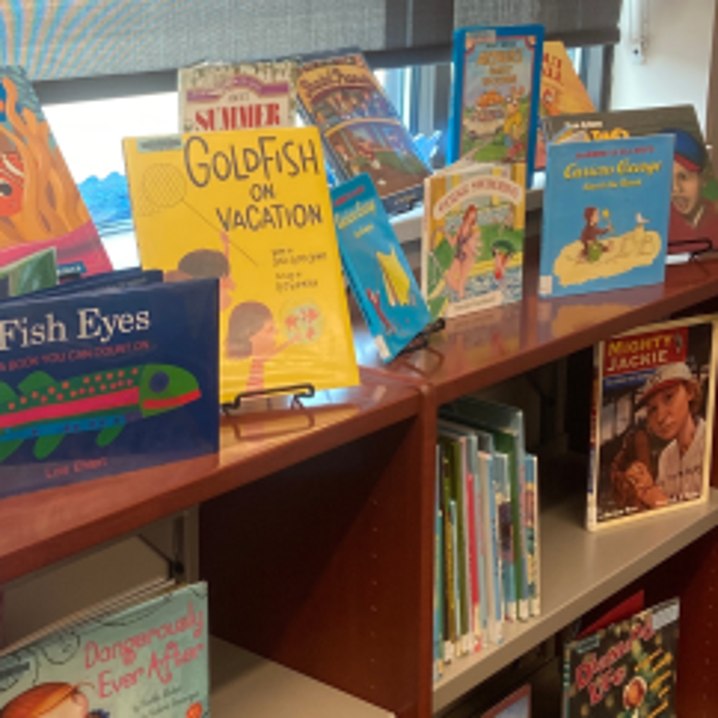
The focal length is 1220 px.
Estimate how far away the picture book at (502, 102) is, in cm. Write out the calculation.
Edge pixels: (535, 24), (524, 180)
Real size ≈ 23.3 cm
Size in the image = √((535 - 524)² + (180 - 24)²) = 156 px
Depth = focal length · real size / size in the image = 1220 · 23.3 / 156 = 182.2 cm
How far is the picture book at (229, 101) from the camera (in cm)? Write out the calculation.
Edge pixels: (178, 98), (294, 92)
Real size ≈ 13.3 cm
Size in the image = √((294 - 178)² + (98 - 92)²) = 116 px
Depth = focal length · real size / size in the image = 1220 · 13.3 / 116 = 139.9 cm
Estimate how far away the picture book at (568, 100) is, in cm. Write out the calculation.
Edge pixels: (550, 40), (541, 170)
Real size ≈ 21.9 cm
Size in the image = √((550 - 541)² + (170 - 40)²) = 130 px
Depth = focal length · real size / size in the image = 1220 · 21.9 / 130 = 205.5 cm
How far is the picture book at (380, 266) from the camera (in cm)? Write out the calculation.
Edge pixels: (338, 184), (409, 345)
Real size ≈ 18.9 cm
Size in the image = √((409 - 338)² + (345 - 184)²) = 176 px
Depth = focal length · real size / size in the image = 1220 · 18.9 / 176 = 131.0 cm
